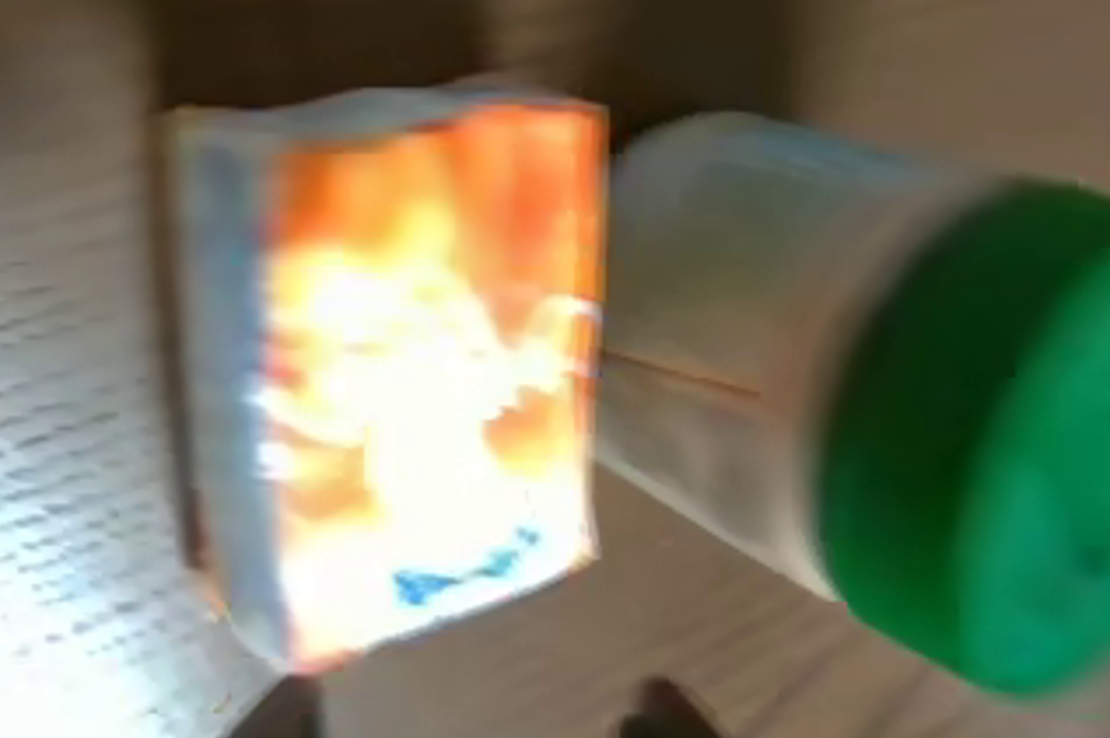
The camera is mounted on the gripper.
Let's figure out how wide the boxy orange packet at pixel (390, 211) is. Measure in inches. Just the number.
2.2
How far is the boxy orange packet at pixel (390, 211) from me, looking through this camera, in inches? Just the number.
5.3
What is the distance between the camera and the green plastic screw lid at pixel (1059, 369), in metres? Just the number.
0.130
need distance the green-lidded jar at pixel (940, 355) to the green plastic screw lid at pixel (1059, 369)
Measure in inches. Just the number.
0.5
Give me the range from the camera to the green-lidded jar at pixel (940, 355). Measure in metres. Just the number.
0.136
